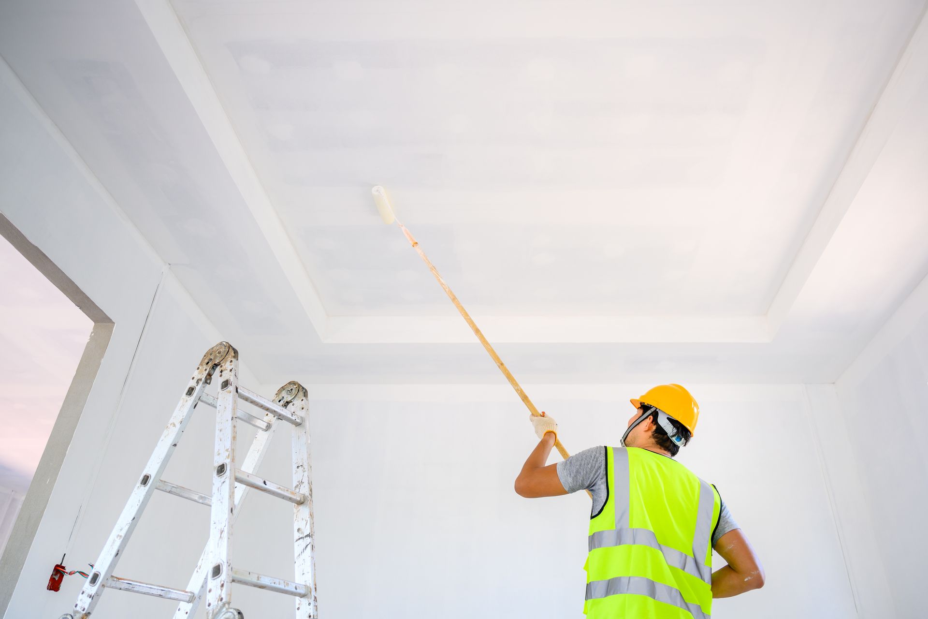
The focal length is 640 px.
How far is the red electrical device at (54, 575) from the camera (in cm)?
277.1
